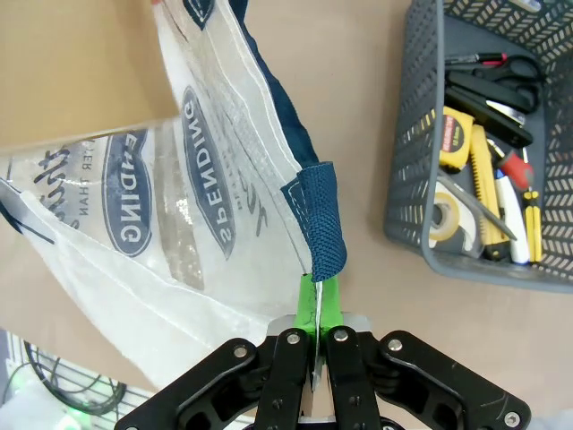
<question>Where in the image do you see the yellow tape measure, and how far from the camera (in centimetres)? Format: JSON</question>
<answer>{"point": [456, 133], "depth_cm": 29.7}</answer>
